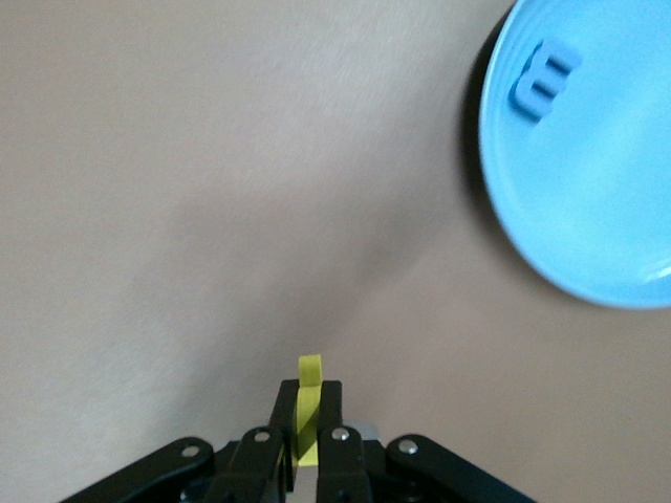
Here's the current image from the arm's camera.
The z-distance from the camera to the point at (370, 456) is 113 mm.
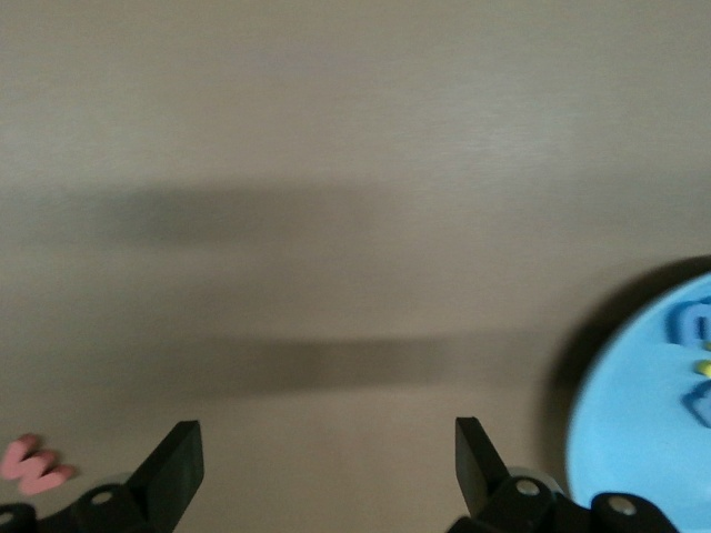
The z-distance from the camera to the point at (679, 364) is 239 mm.
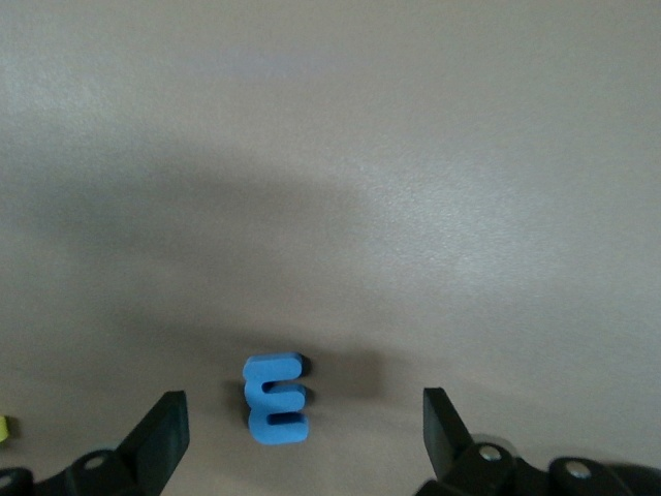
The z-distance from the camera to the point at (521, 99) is 167 mm.
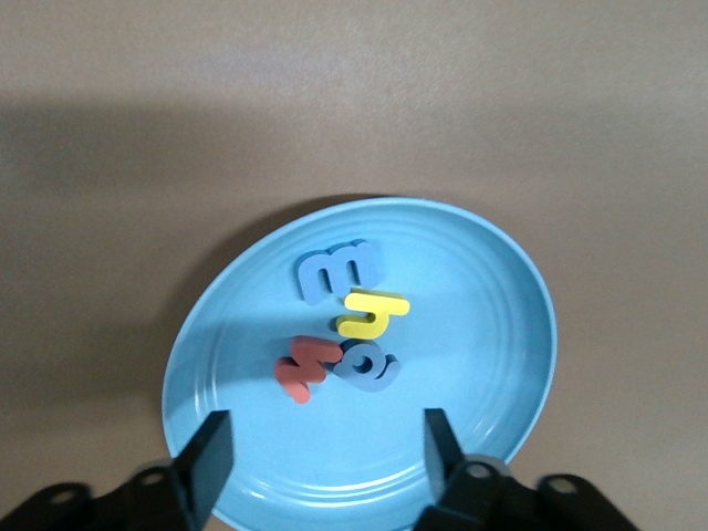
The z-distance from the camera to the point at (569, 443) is 291 mm.
